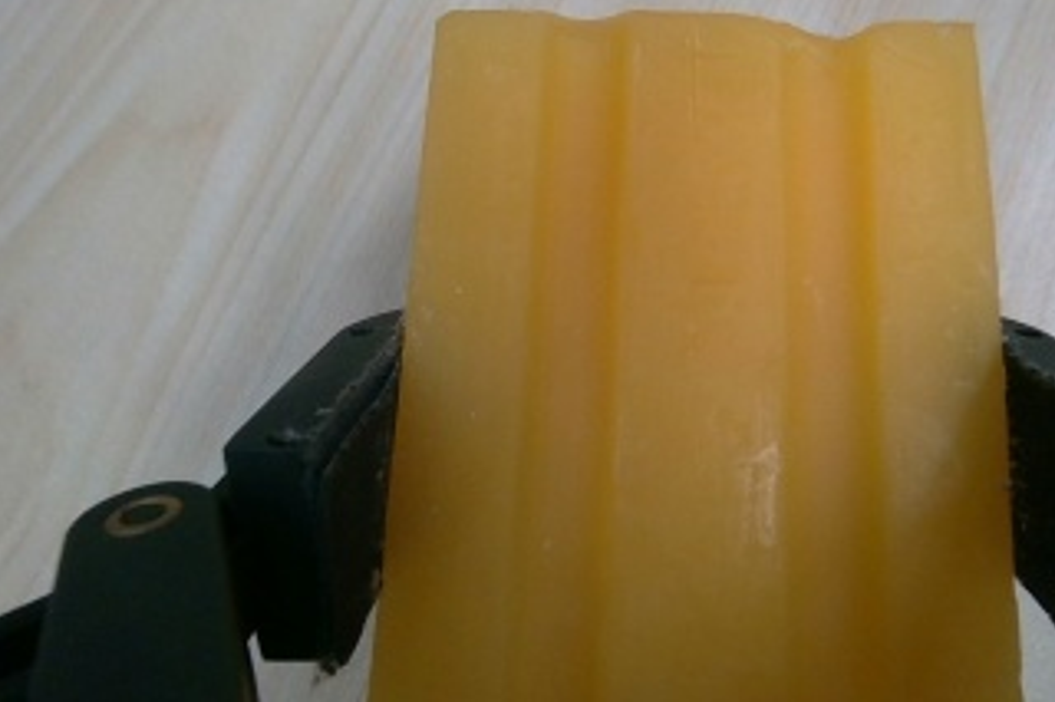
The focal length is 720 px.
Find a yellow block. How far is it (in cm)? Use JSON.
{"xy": [700, 509], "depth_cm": 7.4}
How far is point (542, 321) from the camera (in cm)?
7.9
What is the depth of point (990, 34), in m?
0.135
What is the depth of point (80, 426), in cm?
12.7
